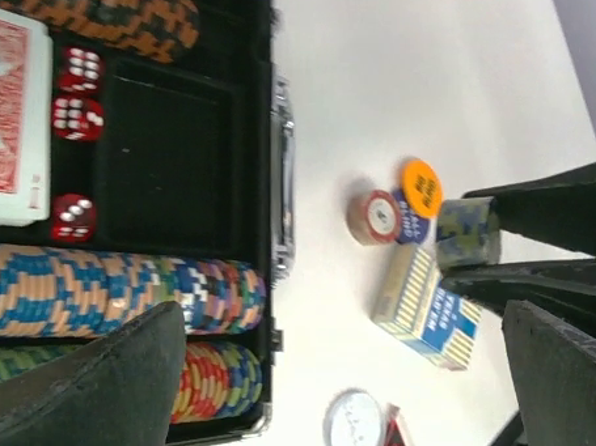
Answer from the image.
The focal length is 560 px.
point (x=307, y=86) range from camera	40.3 cm.
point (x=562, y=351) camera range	10.1 cm.
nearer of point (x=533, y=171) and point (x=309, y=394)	Point (x=309, y=394).
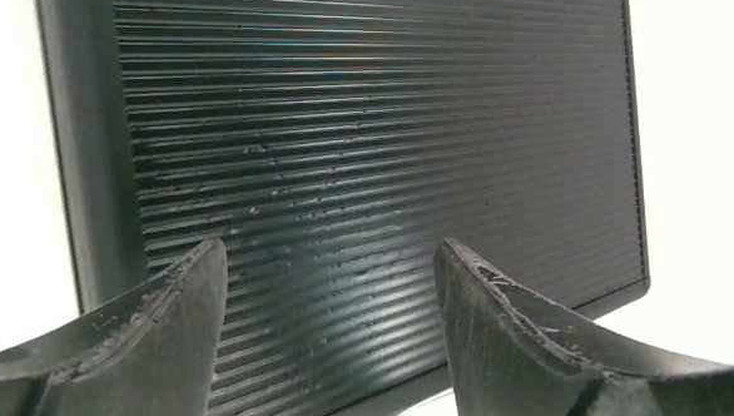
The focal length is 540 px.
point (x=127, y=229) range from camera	15.5 cm.
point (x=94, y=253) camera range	15.2 cm.
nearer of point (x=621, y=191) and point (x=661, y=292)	Point (x=621, y=191).
